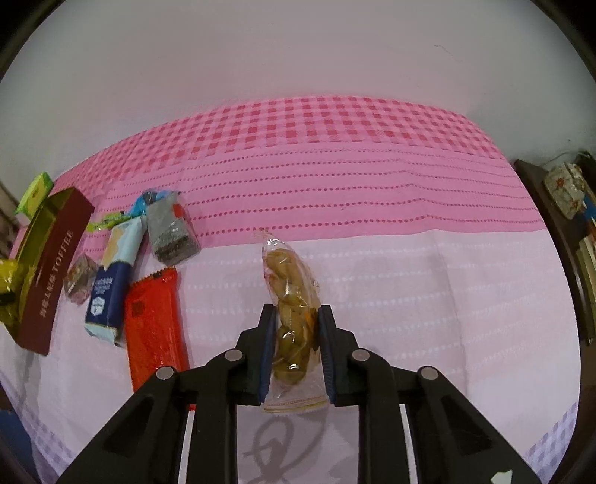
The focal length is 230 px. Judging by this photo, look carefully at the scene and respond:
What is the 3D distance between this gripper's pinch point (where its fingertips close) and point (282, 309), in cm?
2.4

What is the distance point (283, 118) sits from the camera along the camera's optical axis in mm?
276

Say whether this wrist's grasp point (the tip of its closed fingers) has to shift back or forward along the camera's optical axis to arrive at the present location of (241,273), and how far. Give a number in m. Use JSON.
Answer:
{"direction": "forward", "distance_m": 0.040}

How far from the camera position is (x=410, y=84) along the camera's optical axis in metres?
0.273

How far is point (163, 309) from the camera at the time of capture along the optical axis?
145mm

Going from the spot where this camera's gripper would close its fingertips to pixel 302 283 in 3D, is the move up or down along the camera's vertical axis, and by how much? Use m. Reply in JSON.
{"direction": "up", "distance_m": 0.020}

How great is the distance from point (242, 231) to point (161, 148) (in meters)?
0.233

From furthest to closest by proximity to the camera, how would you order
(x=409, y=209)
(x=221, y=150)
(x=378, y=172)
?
1. (x=221, y=150)
2. (x=378, y=172)
3. (x=409, y=209)

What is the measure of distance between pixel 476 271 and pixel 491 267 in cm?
2.2

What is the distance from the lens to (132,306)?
14.5 centimetres

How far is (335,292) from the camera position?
0.157 m

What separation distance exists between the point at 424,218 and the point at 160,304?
0.760 feet

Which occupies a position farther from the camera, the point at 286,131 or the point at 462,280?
the point at 286,131

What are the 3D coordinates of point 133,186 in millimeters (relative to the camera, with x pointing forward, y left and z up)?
(240, 221, 88)

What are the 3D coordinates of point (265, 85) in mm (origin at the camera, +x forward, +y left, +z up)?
(292, 52, 266)

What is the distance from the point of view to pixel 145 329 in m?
0.136

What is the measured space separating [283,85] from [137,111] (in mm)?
279

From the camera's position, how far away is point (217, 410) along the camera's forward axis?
2.00 inches

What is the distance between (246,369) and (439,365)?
0.133 meters

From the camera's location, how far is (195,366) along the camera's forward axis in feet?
0.445

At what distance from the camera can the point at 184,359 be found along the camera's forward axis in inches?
5.28

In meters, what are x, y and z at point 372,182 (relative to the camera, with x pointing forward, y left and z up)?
(0.206, -0.072, 0.067)

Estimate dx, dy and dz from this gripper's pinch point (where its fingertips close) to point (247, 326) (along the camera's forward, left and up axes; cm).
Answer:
(2.0, 3.6, -1.5)

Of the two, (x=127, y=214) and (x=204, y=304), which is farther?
(x=127, y=214)

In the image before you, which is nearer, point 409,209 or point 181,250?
point 181,250

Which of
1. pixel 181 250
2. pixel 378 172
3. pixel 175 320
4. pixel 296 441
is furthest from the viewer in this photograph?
pixel 378 172

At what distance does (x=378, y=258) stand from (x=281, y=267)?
0.279 ft
